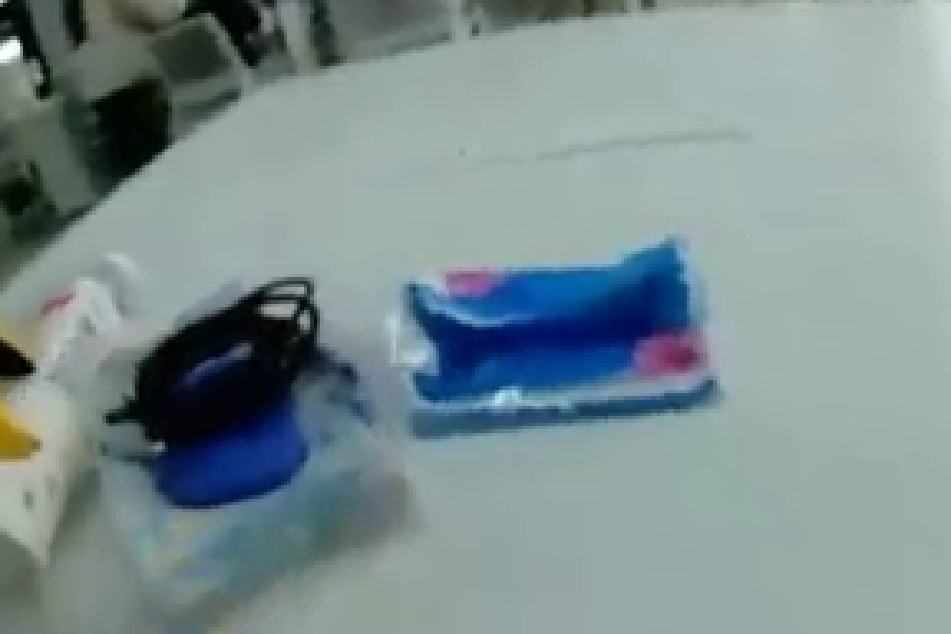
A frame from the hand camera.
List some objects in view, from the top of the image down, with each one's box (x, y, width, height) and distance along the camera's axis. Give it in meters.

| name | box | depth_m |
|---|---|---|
| office chair | [149, 17, 102, 118] | 2.562 |
| blue plastic package | [393, 238, 327, 198] | 0.304 |
| black coiled cable | [109, 277, 211, 169] | 0.315 |

